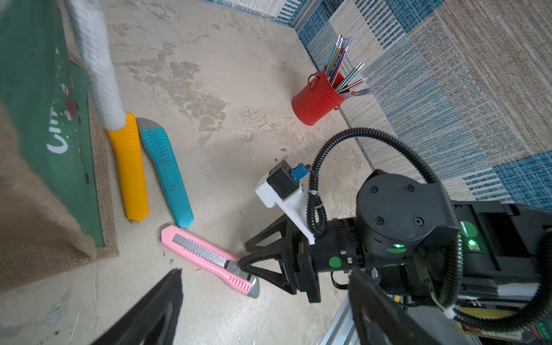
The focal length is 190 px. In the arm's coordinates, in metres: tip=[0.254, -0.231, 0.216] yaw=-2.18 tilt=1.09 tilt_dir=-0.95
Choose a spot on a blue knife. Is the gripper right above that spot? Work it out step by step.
Blue knife: pixel (154, 137)
Where the gripper would land: (179, 281)
Offset right in the image ≈ -0.075 m
Offset up in the image ≈ 0.168 m
Image right, in the arm's axes = (cos(yaw), sin(yaw)) = (cos(-2.18), sin(-2.18)) = (-0.572, -0.820)
Image up, in the arm's axes = (-sin(yaw), cos(yaw)) = (0.820, -0.572)
Move = offset right × image right + offset up × image up = -0.075 × (-0.572, -0.820) + 0.168 × (0.820, -0.572) = (0.181, -0.035) m
Goal = tip + move = (0.254, -0.231) + (0.181, -0.035) = (0.435, -0.266) m
Distance to move = √(0.181² + (-0.035)²) = 0.184 m
Lined up (within 0.02 m)? 0.184 ≥ 0.02, so no
